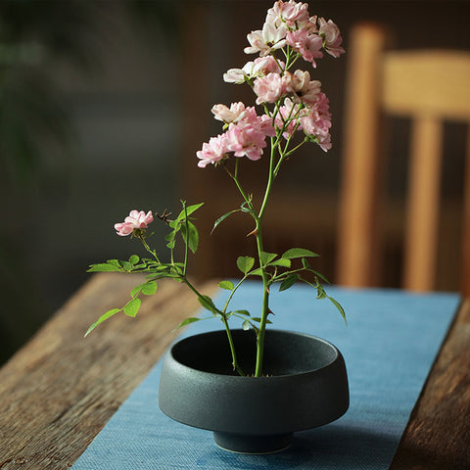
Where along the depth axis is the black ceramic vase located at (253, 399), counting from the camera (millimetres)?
1003 millimeters.

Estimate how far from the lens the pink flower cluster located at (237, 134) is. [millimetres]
975 millimeters.

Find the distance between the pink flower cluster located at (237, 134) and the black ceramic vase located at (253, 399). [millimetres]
211 millimeters.

